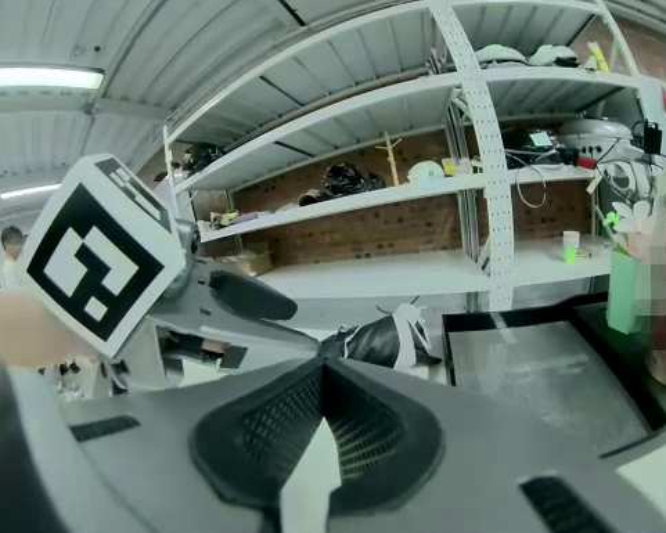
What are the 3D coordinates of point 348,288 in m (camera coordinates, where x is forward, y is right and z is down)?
(1.048, 0.077, 0.112)

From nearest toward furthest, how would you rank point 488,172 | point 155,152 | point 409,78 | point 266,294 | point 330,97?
point 266,294 → point 488,172 → point 409,78 → point 330,97 → point 155,152

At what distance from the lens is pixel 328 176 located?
3.035 feet

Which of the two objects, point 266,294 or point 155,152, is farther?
point 155,152

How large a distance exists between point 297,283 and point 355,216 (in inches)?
25.90

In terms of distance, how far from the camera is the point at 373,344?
22.6 cm

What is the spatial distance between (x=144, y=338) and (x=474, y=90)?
1.051 m

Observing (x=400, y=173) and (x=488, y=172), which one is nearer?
(x=488, y=172)

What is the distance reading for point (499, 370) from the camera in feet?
0.609

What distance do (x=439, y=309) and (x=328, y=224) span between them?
1.050 m

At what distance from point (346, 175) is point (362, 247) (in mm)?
706

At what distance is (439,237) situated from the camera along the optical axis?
4.382ft

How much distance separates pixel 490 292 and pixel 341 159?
126.9 centimetres

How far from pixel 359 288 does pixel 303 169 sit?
3.567 ft

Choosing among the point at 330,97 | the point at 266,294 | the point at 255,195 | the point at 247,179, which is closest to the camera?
the point at 266,294

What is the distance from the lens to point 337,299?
5.607 feet

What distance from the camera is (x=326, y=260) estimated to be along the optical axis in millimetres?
1714

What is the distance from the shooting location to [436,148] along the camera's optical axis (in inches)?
46.08

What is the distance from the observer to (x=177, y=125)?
187.4 cm

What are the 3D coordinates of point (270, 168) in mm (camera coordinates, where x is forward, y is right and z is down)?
(1465, -476, -751)

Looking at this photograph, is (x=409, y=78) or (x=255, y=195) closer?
(x=409, y=78)

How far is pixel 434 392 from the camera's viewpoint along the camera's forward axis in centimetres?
6.8

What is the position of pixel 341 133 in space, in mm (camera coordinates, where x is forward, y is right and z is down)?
(1084, 50, -771)
